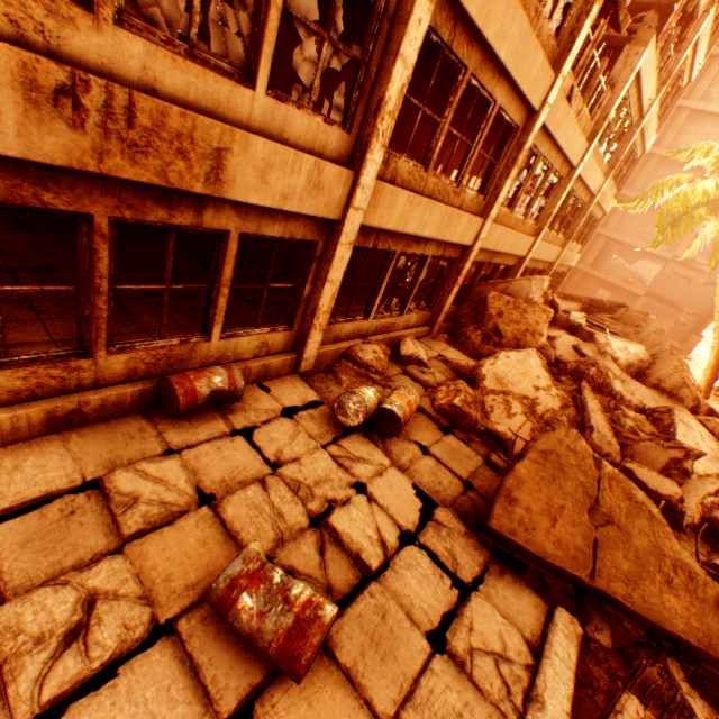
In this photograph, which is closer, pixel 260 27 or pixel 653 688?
pixel 260 27

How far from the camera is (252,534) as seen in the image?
367cm

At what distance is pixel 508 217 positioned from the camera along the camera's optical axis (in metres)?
10.2

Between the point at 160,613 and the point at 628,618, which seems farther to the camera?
the point at 628,618

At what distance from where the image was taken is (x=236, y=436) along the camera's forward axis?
483cm

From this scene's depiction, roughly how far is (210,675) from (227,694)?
18 centimetres

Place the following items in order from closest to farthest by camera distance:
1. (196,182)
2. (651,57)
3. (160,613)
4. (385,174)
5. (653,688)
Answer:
(160,613)
(196,182)
(653,688)
(385,174)
(651,57)

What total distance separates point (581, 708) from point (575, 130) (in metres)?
12.3

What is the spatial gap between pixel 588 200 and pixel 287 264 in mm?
13631

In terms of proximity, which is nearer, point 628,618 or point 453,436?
point 628,618

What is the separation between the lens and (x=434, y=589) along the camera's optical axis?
3.96 meters

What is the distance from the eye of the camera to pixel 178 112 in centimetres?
319

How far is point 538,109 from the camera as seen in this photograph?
779 cm

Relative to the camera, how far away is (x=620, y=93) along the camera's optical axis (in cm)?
1067

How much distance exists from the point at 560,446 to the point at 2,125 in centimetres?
674

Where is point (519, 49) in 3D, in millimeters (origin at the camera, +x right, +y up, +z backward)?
(2754, 5324, -6184)

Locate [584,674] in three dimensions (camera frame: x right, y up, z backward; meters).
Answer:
(2.44, -3.41, -3.89)

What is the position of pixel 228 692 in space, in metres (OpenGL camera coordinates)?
(-0.96, -2.44, -2.63)

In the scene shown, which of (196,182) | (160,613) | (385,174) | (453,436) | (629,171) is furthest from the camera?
(629,171)

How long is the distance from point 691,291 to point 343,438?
4429 centimetres

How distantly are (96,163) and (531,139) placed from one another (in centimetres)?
872

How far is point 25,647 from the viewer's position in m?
2.47

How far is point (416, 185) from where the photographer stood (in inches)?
252
